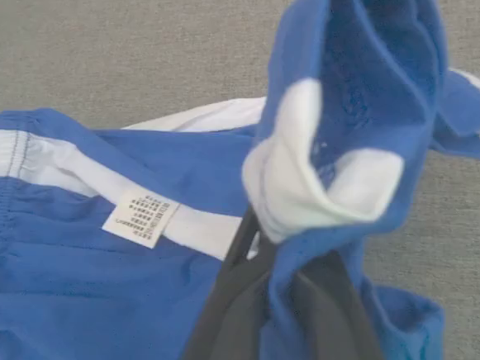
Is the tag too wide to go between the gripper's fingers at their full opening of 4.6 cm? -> No.
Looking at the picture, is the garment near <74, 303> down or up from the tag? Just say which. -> Down.
